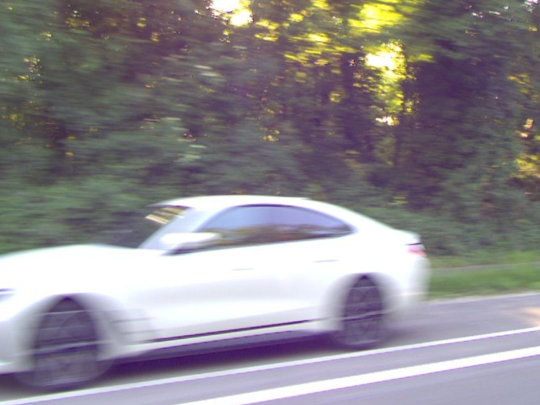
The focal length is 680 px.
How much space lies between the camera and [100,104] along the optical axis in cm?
1392

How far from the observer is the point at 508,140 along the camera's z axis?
18191 millimetres

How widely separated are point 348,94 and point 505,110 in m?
6.02

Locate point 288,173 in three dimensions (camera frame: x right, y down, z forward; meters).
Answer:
(0.44, -0.66, 16.18)

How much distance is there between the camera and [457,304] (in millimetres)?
8921

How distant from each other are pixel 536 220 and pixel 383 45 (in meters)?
7.01

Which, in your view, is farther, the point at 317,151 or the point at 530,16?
the point at 317,151

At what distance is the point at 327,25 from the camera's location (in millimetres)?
15839

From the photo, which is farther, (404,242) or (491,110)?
(491,110)

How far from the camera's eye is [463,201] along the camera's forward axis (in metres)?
16.8

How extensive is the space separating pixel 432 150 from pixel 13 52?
35.6 ft

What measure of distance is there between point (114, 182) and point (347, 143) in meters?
11.8

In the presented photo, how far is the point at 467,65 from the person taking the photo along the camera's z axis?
689 inches

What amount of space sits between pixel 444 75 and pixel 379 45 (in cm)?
343

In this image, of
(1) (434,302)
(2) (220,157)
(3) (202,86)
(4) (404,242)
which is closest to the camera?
(4) (404,242)

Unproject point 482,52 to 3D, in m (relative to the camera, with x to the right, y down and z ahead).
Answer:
(5.60, -3.80, 17.62)

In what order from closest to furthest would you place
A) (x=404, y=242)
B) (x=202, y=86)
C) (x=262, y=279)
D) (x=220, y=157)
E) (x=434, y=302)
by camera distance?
(x=262, y=279)
(x=404, y=242)
(x=434, y=302)
(x=220, y=157)
(x=202, y=86)

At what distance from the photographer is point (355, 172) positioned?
17.4m

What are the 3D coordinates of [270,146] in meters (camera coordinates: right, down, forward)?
(0.02, -1.24, 15.46)

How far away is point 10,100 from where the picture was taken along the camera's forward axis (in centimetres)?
1409

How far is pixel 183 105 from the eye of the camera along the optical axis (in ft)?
50.3

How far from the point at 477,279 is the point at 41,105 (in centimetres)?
1018

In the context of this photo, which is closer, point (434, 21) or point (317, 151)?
point (434, 21)
